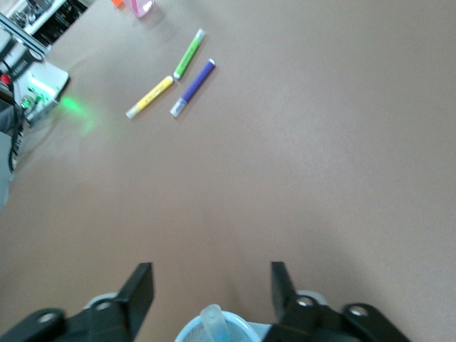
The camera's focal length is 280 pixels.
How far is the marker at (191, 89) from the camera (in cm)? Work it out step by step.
True size ~ 13.3 cm
Edge pixels: (172, 115), (213, 61)
Size in the image = sqrt((213 - 172)**2 + (115 - 61)**2) = 68 px
Distance from the camera = focal length * true size / size in the image = 280 * 13.3 / 68 = 54.8 cm
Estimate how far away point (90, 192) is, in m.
0.563
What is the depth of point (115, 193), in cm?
51.5
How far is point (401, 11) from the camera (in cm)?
36.7
